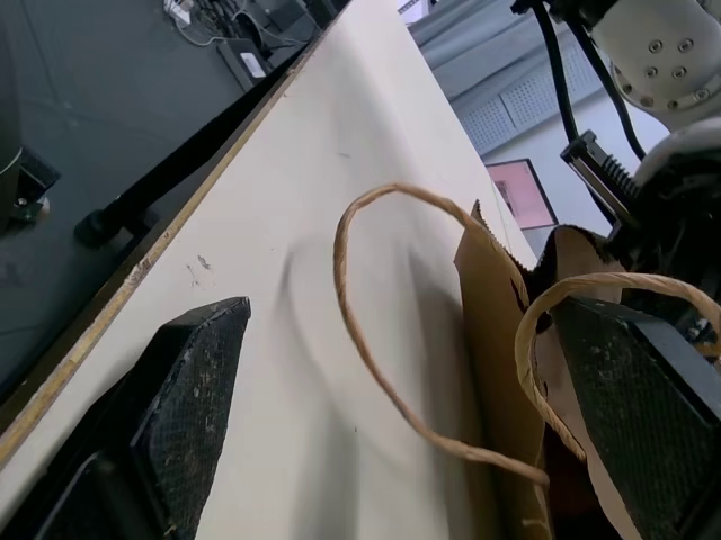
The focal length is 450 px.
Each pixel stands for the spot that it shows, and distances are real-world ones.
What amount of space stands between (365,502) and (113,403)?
9.8cm

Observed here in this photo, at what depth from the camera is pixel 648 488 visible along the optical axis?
69 mm

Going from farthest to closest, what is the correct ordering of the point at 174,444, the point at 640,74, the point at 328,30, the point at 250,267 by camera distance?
the point at 328,30
the point at 640,74
the point at 250,267
the point at 174,444

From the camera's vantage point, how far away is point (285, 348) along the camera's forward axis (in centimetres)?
13.4

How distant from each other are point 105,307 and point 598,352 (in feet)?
0.318

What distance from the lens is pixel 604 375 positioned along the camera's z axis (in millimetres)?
82

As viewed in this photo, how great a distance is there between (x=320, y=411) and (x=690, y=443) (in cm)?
9.5

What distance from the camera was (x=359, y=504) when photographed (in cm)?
13.3

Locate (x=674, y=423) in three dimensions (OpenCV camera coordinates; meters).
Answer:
(0.046, 0.023, 0.064)

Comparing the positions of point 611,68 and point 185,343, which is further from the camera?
point 611,68

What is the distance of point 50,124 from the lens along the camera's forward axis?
865 mm

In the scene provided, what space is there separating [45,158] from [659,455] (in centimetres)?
103.5

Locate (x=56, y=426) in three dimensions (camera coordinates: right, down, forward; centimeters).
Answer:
(-5.0, 2.7, 7.5)

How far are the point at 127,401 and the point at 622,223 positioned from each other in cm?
19.5

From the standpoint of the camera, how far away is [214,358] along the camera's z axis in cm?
8.0

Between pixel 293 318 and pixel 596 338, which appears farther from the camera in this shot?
pixel 293 318

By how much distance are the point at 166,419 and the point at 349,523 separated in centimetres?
8.5

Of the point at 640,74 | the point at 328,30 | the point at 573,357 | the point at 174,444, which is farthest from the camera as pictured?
the point at 328,30

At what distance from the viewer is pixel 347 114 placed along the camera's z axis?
28.2 cm

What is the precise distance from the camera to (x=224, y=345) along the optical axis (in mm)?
85

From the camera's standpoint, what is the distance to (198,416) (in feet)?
0.236

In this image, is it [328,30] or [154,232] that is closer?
[154,232]

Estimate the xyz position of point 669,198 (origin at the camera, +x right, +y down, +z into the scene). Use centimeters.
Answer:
(12.3, -2.8, 17.4)
